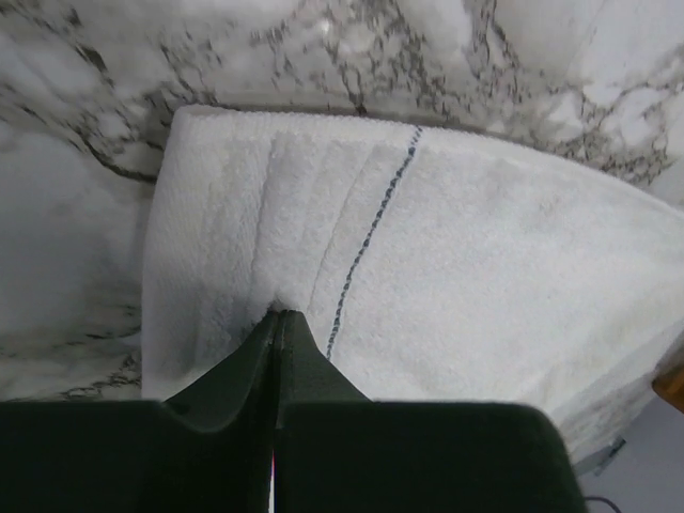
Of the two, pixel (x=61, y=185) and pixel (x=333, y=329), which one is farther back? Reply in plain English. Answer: It's pixel (x=333, y=329).
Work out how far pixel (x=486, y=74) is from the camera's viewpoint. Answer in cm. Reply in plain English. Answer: Pixel (x=486, y=74) sits about 14.3 cm away.
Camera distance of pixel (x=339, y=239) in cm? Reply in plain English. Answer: Its depth is about 14.6 cm.
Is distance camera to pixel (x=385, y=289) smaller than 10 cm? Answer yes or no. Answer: No.
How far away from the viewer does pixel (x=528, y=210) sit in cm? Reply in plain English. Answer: Somewhere near 19.3 cm.
